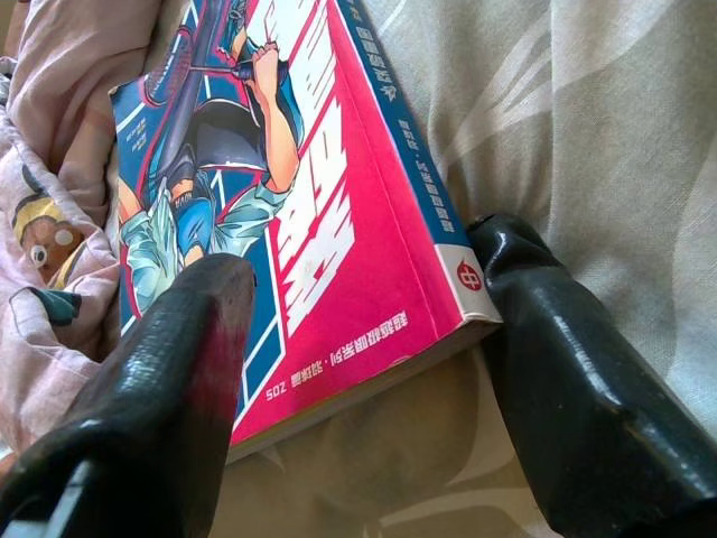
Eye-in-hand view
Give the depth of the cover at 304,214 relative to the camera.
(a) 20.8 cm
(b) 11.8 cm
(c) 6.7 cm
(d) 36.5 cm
b
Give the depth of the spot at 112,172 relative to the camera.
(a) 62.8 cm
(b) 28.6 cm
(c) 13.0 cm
b
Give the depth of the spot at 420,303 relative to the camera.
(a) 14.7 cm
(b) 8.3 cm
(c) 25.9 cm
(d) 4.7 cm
b
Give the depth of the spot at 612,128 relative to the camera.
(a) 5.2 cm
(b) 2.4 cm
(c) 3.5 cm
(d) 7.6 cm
d
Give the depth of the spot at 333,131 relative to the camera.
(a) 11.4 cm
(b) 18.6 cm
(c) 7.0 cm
a
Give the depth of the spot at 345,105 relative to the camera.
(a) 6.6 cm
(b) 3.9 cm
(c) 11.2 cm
c
